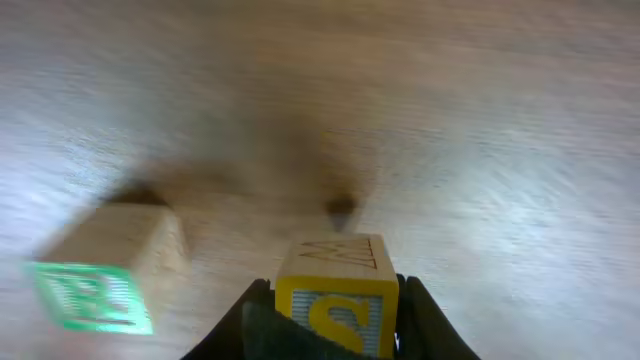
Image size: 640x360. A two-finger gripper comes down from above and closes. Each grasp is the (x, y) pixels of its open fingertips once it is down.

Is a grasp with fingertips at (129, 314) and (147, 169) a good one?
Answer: Yes

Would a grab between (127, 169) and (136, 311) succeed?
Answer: Yes

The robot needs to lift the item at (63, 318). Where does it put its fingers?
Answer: [[60, 204], [200, 283]]

